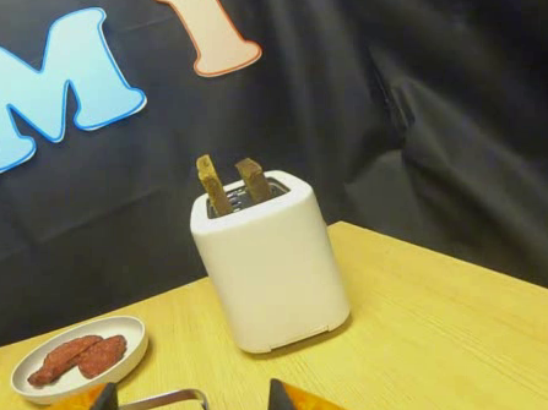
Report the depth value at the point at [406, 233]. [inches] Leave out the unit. 32.6
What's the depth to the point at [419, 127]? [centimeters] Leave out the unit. 76.5
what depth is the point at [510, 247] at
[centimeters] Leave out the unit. 64.8
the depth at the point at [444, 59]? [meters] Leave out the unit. 0.671
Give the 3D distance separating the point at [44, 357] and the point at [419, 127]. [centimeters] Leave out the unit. 82.4
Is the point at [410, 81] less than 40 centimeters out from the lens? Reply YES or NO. NO
